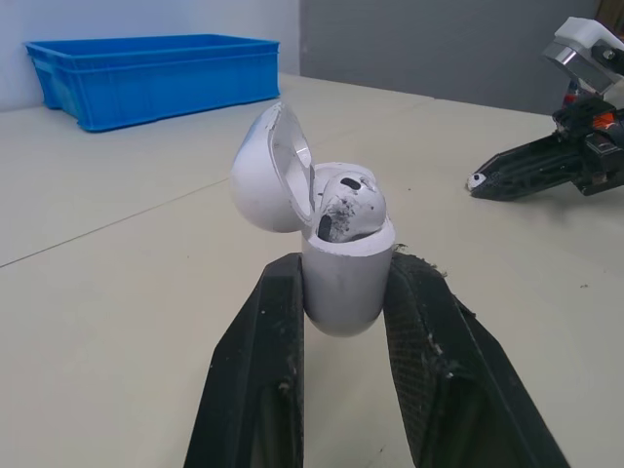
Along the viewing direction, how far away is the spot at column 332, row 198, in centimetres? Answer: approx. 7.7cm
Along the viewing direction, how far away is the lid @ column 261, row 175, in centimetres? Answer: approx. 7.6cm
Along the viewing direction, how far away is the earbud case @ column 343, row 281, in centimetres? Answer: approx. 7.7cm
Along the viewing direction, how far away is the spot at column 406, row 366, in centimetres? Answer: approx. 7.1cm
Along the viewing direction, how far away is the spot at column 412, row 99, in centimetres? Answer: approx. 66.8cm
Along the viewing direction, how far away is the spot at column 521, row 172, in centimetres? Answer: approx. 28.9cm
